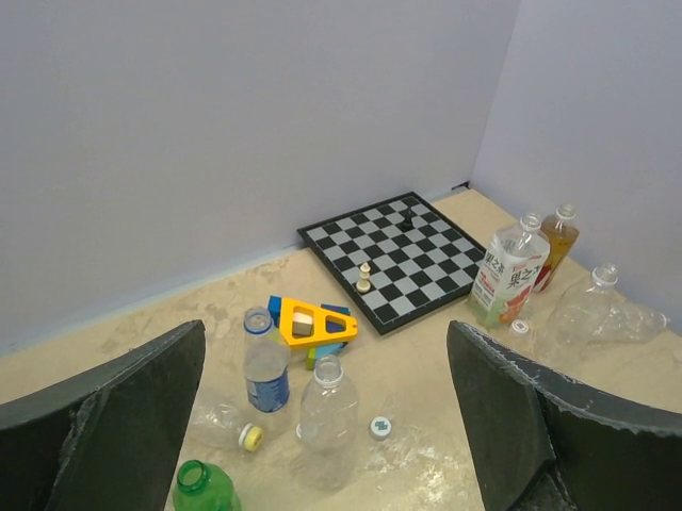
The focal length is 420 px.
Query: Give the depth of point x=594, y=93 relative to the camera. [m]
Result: 0.768 m
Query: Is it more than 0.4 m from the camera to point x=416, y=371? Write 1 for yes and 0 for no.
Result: 1
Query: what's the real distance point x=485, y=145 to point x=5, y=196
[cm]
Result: 96.2 cm
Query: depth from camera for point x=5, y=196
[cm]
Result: 55.6 cm
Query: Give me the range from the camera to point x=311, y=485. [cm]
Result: 53.8 cm
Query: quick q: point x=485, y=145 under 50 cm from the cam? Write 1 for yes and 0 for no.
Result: 0
